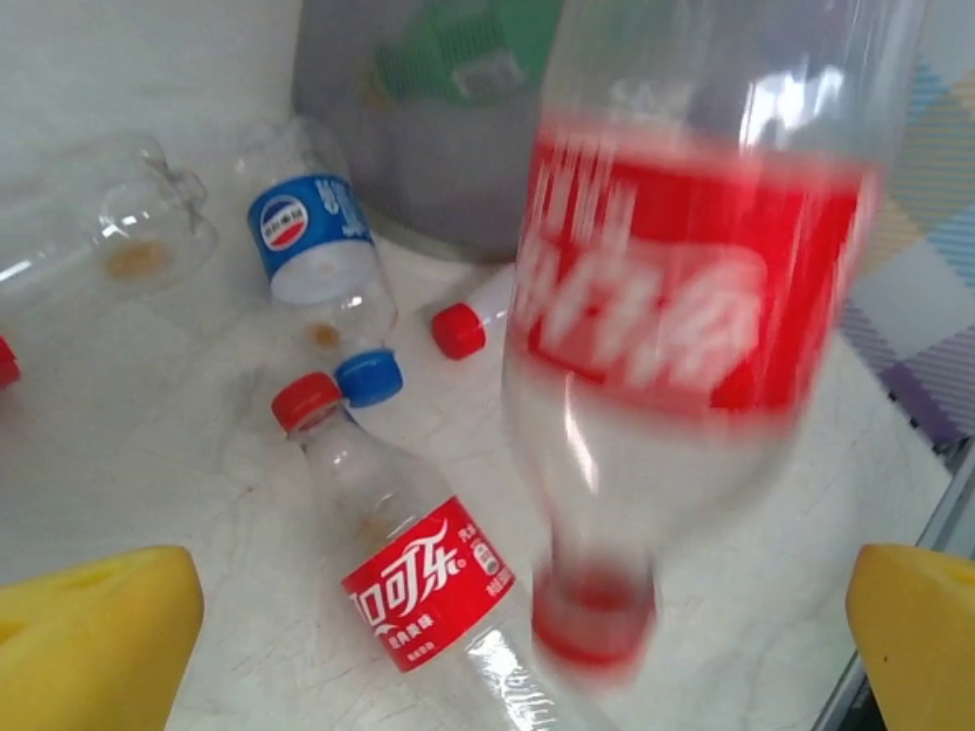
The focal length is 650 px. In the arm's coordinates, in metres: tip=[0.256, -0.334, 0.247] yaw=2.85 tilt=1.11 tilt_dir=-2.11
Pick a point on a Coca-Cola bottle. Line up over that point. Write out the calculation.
Coca-Cola bottle: at (728, 83)
Going straight down, the gripper lands at: (273, 706)
Offset right in the picture ≈ 0.013 m
Offset up in the picture ≈ 0.067 m
Picture right, in the arm's axes = (cos(yaw), sin(yaw)) = (cos(2.85), sin(2.85)) = (-0.958, 0.287)
Picture up, in the arm's axes = (-sin(yaw), cos(yaw)) = (-0.287, -0.958)
Move = offset right × picture right + offset up × picture up = 0.013 × (-0.958, 0.287) + 0.067 × (-0.287, -0.958) = (-0.032, -0.060) m
New position = tip + move = (0.256, -0.334) + (-0.032, -0.060) = (0.224, -0.394) m
Distance to move = √((-0.032)² + (-0.060)²) = 0.068 m
Already lined up (within 0.02 m)? 0.068 ≥ 0.02, so no
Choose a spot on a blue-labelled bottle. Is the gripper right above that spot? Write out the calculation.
Blue-labelled bottle: at (332, 294)
Going straight down, the gripper lands at: (273, 706)
Offset right in the picture ≈ -0.015 m (measured parallel to the ground, though from here the point appears right of the landing spot)
Offset up in the picture ≈ 0.167 m
Picture right, in the arm's axes = (cos(yaw), sin(yaw)) = (cos(2.85), sin(2.85)) = (-0.958, 0.287)
Picture up, in the arm's axes = (-sin(yaw), cos(yaw)) = (-0.287, -0.958)
Move = offset right × picture right + offset up × picture up = -0.015 × (-0.958, 0.287) + 0.167 × (-0.287, -0.958) = (-0.034, -0.164) m
New position = tip + move = (0.256, -0.334) + (-0.034, -0.164) = (0.222, -0.498) m
Distance to move = √((-0.034)² + (-0.164)²) = 0.167 m
Lined up (within 0.02 m)? 0.167 ≥ 0.02, so no
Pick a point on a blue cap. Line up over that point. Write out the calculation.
Blue cap: at (368, 377)
Going straight down, the gripper lands at: (273, 706)
Offset right in the picture ≈ 0.011 m
Offset up in the picture ≈ 0.135 m
Picture right, in the arm's axes = (cos(yaw), sin(yaw)) = (cos(2.85), sin(2.85)) = (-0.958, 0.287)
Picture up, in the arm's axes = (-sin(yaw), cos(yaw)) = (-0.287, -0.958)
Move = offset right × picture right + offset up × picture up = 0.011 × (-0.958, 0.287) + 0.135 × (-0.287, -0.958) = (-0.049, -0.126) m
New position = tip + move = (0.256, -0.334) + (-0.049, -0.126) = (0.207, -0.460) m
Distance to move = √((-0.049)² + (-0.126)²) = 0.135 m
Already lined up (within 0.02 m)? 0.135 ≥ 0.02, so no
